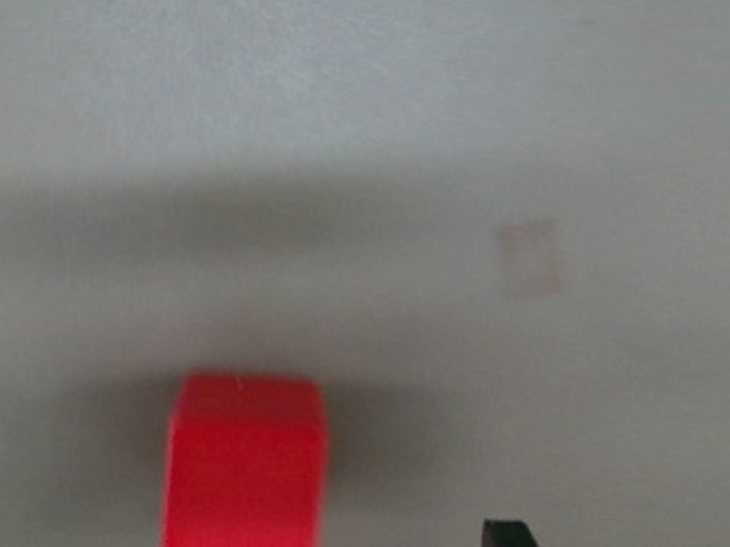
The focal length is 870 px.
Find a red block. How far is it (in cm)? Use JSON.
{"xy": [244, 432], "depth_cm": 27.0}
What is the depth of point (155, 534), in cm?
32.8
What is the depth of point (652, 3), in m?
0.309
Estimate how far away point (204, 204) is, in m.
0.313
